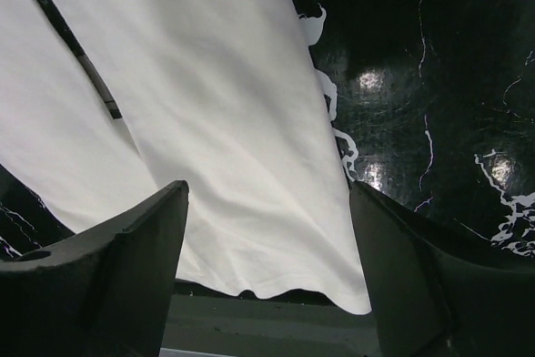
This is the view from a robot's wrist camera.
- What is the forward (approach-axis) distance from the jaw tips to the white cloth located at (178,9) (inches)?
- Still 3.2 inches.
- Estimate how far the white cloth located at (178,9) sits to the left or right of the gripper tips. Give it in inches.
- Should be 1.7 inches to the left.
